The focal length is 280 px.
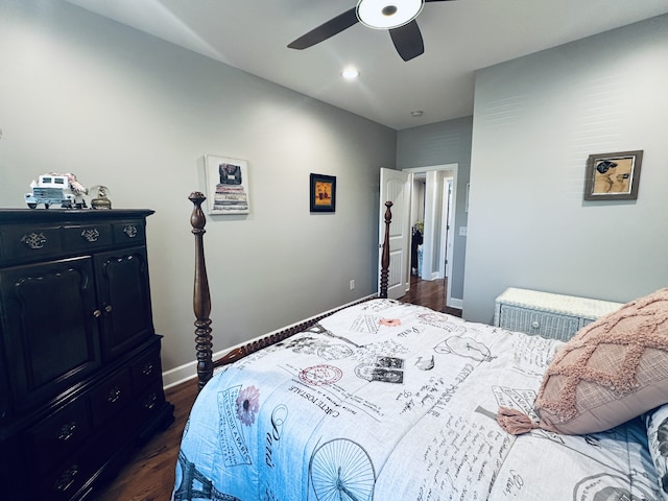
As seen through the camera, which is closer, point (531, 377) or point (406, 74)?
point (531, 377)

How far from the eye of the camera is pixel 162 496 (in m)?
1.45

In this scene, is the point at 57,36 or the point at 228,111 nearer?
the point at 57,36

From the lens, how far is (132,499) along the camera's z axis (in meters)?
1.43

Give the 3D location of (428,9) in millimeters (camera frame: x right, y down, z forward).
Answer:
(588, -1496, 1766)

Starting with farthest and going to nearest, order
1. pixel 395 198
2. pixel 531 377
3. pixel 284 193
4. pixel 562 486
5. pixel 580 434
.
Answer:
pixel 395 198, pixel 284 193, pixel 531 377, pixel 580 434, pixel 562 486

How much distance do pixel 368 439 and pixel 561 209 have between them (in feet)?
8.12

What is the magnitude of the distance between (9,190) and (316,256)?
2.53m

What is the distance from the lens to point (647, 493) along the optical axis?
674mm

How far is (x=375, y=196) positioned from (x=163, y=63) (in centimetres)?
291

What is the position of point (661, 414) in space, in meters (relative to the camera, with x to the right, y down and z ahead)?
(0.86, 0.43, 0.75)

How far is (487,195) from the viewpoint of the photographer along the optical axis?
2.66 metres

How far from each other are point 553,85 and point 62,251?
3.43 m

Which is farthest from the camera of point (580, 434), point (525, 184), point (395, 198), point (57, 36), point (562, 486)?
point (395, 198)

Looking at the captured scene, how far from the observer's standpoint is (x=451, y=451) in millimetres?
806

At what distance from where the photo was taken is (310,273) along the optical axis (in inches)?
136

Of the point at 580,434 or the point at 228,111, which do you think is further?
the point at 228,111

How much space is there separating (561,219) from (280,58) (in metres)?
2.69

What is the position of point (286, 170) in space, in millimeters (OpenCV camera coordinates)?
(-511, -859, 3055)

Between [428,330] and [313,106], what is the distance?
276 cm

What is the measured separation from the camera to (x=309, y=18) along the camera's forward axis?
1885 mm

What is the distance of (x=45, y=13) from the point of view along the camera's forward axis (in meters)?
1.64

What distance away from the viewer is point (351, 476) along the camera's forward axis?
81 cm
